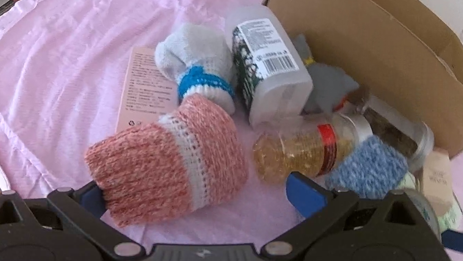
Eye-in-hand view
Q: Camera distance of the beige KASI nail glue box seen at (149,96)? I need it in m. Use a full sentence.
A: The camera sees the beige KASI nail glue box seen at (149,96) at a depth of 0.166 meters.
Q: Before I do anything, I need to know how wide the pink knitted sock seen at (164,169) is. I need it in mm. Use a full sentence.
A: The true width of the pink knitted sock seen at (164,169) is 76 millimeters.
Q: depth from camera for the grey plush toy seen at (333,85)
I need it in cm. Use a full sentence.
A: In this image, the depth of the grey plush toy seen at (333,85) is roughly 19.9 centimeters.
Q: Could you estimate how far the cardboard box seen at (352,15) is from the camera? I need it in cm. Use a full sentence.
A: Along the camera's viewing axis, the cardboard box seen at (352,15) is 18.0 centimeters out.
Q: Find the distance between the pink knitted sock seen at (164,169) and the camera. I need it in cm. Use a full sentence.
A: The pink knitted sock seen at (164,169) is at a depth of 12.2 centimeters.
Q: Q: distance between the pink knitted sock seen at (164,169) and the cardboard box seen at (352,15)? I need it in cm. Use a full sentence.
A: Between the pink knitted sock seen at (164,169) and the cardboard box seen at (352,15), the distance is 19.1 centimeters.
